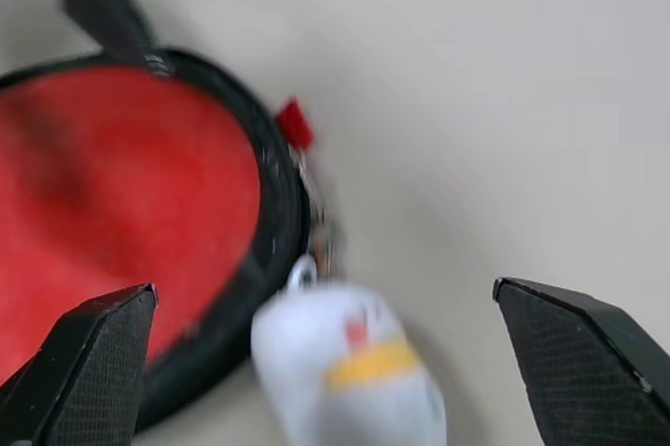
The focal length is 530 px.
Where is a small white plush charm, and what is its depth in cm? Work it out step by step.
Position in the image: (351, 390)
Opposite edges: (282, 422), (411, 347)
Size in pixels = sqrt((411 - 282)^2 + (422 - 347)^2) = 149 px
True size ≈ 4.4 cm
Distance = focal length * true size / size in pixels = 530 * 4.4 / 149 = 15.7 cm
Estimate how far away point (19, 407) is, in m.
0.063
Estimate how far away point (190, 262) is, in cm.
19.9
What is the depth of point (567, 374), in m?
0.080
